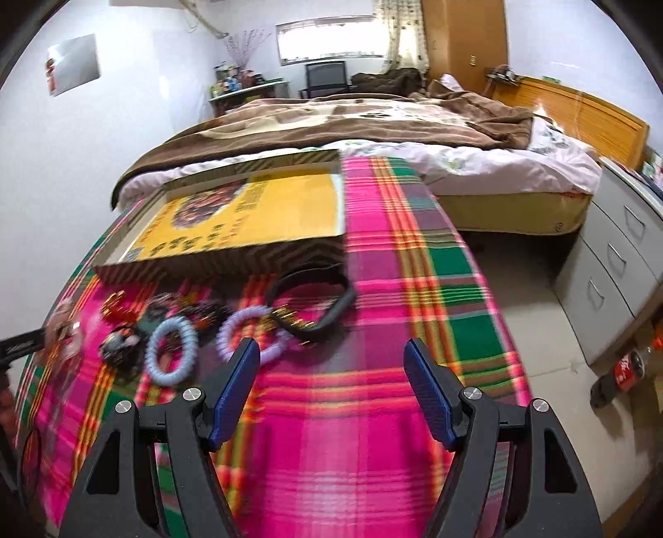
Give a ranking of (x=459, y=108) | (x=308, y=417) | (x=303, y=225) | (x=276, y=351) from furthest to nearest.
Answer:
(x=459, y=108)
(x=303, y=225)
(x=276, y=351)
(x=308, y=417)

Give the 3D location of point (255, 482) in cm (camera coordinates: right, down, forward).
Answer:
(-4.1, 11.3, 10.3)

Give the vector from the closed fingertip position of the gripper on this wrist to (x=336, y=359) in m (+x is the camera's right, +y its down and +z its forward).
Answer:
(0.003, 0.016, 0.029)

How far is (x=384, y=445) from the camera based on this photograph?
11.5cm

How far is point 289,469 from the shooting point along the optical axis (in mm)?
109

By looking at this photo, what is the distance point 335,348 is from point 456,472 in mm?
124

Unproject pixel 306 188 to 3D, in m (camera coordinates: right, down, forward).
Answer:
(-0.031, -0.122, 0.330)

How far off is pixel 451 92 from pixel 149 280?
2.015m

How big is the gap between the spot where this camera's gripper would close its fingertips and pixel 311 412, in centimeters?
4.4

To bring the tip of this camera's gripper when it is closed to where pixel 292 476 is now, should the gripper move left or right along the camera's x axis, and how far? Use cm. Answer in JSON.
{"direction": "left", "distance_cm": 2.1}

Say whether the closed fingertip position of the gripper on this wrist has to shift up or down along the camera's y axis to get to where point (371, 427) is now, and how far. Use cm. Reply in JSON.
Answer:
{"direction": "down", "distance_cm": 4.7}

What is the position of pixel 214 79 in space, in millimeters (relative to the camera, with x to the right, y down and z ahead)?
(-1235, -2130, 1895)

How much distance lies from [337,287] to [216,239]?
0.156 m

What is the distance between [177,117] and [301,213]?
219.3 centimetres

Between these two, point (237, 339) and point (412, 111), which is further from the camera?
point (412, 111)

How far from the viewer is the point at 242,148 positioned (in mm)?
690

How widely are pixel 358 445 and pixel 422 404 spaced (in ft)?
0.180

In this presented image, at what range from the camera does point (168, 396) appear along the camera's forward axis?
0.142 m

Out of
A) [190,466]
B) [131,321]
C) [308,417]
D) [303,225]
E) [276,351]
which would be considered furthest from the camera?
[303,225]

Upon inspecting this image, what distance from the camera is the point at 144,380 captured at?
0.495 ft

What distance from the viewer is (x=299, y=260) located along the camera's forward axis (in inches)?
8.23

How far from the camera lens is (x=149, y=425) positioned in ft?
0.188

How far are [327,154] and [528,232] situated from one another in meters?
0.717

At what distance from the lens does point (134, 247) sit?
291mm

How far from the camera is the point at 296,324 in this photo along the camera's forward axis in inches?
6.14

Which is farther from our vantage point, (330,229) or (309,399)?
(330,229)

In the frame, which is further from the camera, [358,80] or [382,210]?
[358,80]
